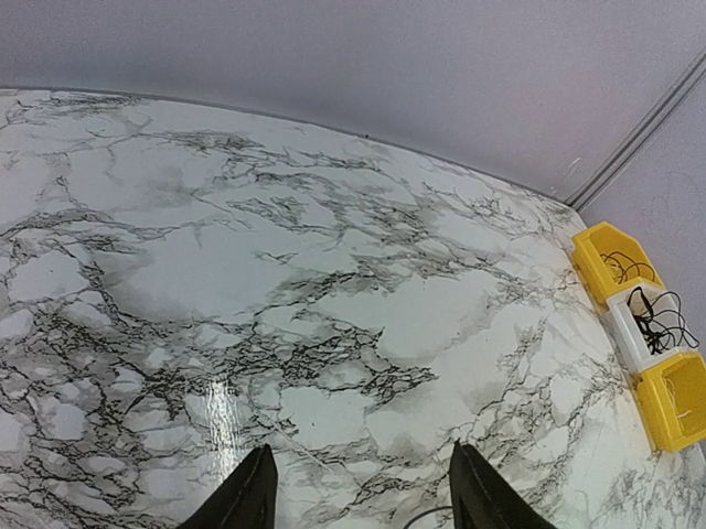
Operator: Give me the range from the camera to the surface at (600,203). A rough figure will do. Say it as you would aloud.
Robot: seven hundred eleven millimetres
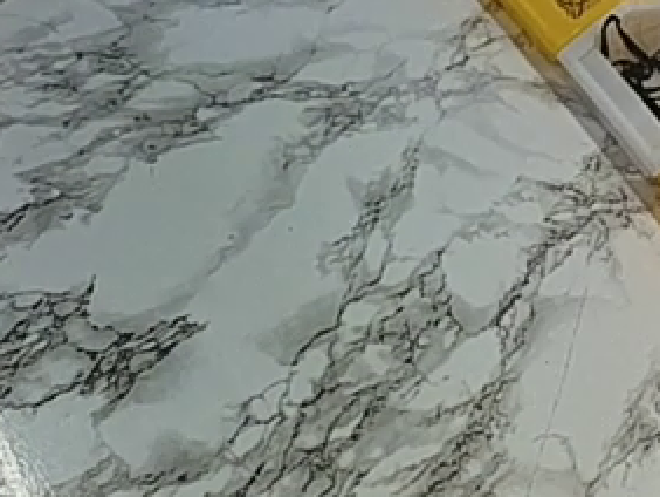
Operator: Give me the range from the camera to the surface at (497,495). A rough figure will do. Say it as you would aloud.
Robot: three hundred seventy-six millimetres
